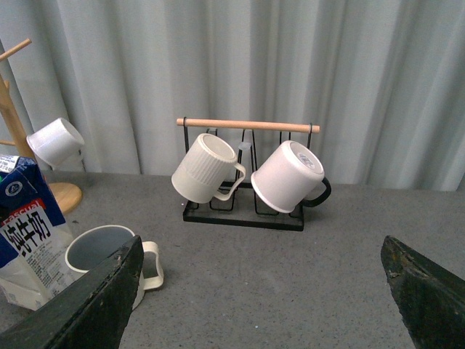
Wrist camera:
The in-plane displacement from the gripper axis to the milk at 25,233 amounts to 23.1cm to the left and 13.6cm down.
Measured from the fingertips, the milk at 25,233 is 31.3cm away.
